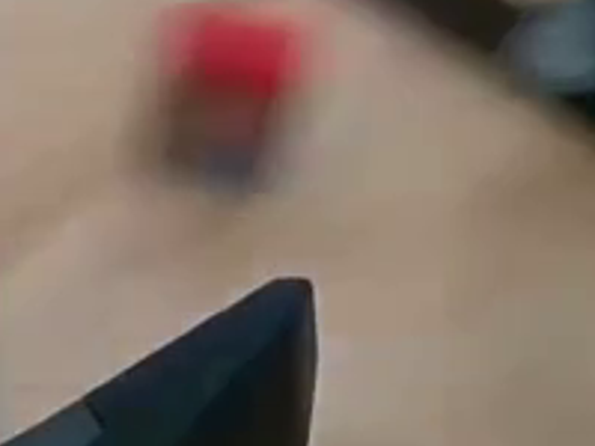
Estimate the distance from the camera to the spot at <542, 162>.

57.6cm or so.

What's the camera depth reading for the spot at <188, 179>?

49.6cm from the camera.

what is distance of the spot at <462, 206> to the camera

Maybe 53.5cm.

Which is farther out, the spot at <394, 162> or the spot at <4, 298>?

The spot at <394, 162> is further.

